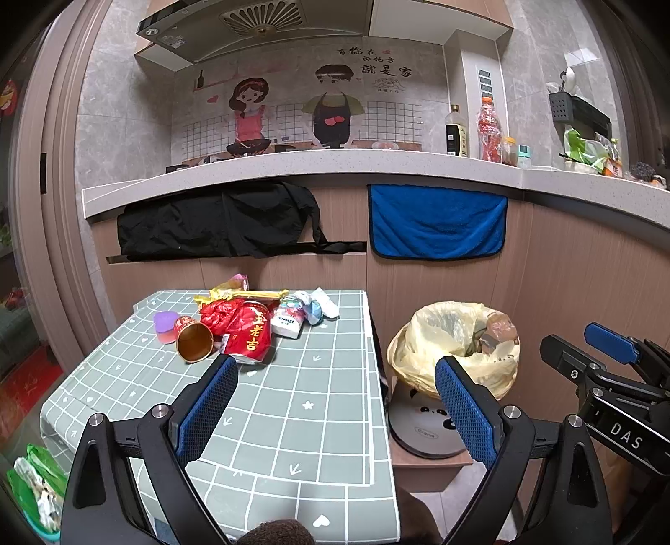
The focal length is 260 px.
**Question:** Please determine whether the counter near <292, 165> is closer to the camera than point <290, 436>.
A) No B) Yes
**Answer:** A

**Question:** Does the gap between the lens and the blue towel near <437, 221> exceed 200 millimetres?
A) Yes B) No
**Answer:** A

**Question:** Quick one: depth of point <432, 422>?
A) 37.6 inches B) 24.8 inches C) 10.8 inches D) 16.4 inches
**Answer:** D

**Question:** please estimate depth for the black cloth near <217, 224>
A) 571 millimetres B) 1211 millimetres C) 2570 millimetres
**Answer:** A

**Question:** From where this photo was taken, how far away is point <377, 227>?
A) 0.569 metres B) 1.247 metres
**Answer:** A

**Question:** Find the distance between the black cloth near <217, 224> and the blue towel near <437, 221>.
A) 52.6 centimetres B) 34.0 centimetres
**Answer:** A

